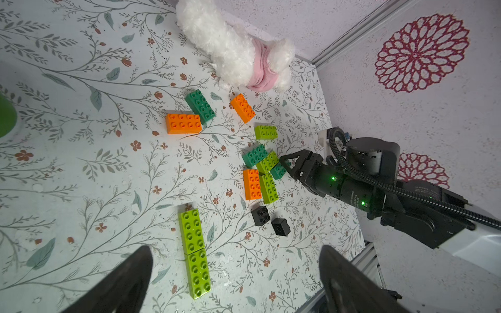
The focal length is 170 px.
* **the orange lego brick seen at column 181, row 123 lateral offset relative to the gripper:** Left 4.2in
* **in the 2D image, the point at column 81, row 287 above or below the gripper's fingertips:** Below
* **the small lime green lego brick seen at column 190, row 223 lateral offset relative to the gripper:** Left 3.2in
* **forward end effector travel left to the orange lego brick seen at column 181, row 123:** 10.3in
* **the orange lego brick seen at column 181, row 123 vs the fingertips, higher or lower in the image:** Higher
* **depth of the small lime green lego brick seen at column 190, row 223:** 12.0in
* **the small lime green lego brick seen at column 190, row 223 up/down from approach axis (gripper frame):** Down 5.8in
